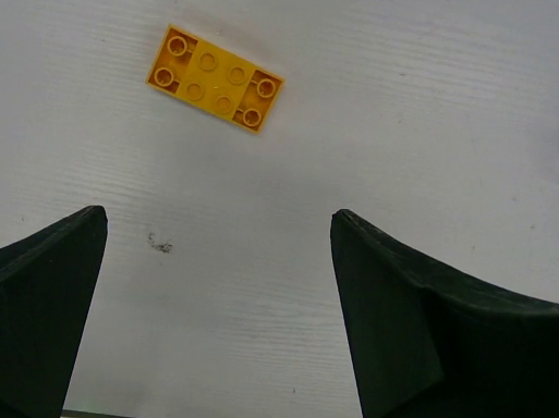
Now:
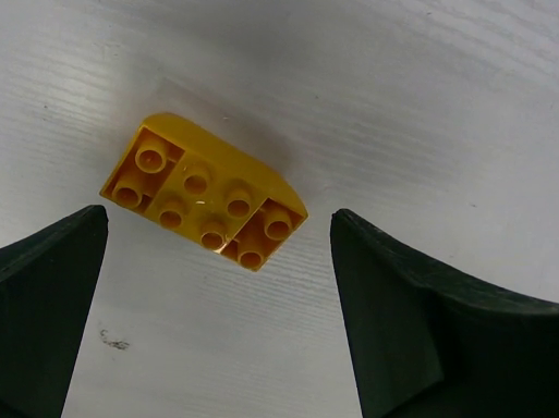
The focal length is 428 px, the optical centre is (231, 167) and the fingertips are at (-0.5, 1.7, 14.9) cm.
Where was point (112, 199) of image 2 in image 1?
[154, 82]
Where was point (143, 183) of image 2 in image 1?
[173, 65]
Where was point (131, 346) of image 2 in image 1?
[174, 248]
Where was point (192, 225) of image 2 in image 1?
[208, 98]
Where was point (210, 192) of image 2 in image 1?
[217, 69]
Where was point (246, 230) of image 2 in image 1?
[245, 95]
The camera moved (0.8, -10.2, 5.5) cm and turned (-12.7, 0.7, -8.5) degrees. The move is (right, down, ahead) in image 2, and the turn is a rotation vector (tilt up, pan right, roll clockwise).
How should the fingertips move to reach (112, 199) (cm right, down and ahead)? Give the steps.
Match in image 1: (154, 82)
Lens distortion: small
Corrected for the turn = (154, 82) rotated by (12.7, -0.7, 8.5) degrees = (164, -35)
Disparity in y = -35 - 199 = -234 px
Pixels from centre = -35 - 167 = -202 px
Depth = (focal length × move down - pixels from centre × move ahead) / disparity = (428 × (-10.2) - (-202) × 5.5) / (-234) = (-4365.6 - (-1111)) / (-234) = -3254.6 / (-234) = 13.9 cm
Right of the camera = (x - centre x) × depth / focal length = (112 - 231) × 13.9 / 428 = -3.9 cm
Down from the camera = (y - centre y) × depth / focal length = (199 - 167) × 13.9 / 428 = 1.0 cm
Offset = (right, down, depth) - fingertips = (-3.9, 1.0, 13.9) - (-0.5, 1.7, 14.9) = (-3.4, -0.7, -1.0) cm
Between the fingers? maybe
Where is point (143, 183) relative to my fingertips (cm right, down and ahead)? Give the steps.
Match in image 1: (173, 65)
Lens distortion: small
Corrected for the turn = (173, 65) rotated by (12.7, -0.7, 8.5) degrees = (187, -52)
Disparity in y = -52 - 183 = -235 px
Pixels from centre = -52 - 167 = -219 px
Depth = (focal length × move down - pixels from centre × move ahead) / disparity = (428 × (-10.2) - (-219) × 5.5) / (-235) = (-4365.6 - (-1204.5)) / (-235) = -3161.1 / (-235) = 13.5 cm
Right of the camera = (x - centre x) × depth / focal length = (143 - 231) × 13.5 / 428 = -2.8 cm
Down from the camera = (y - centre y) × depth / focal length = (183 - 167) × 13.5 / 428 = 0.5 cm
Offset = (right, down, depth) - fingertips = (-2.8, 0.5, 13.5) - (-0.5, 1.7, 14.9) = (-2.3, -1.2, -1.4) cm
Between the fingers? no
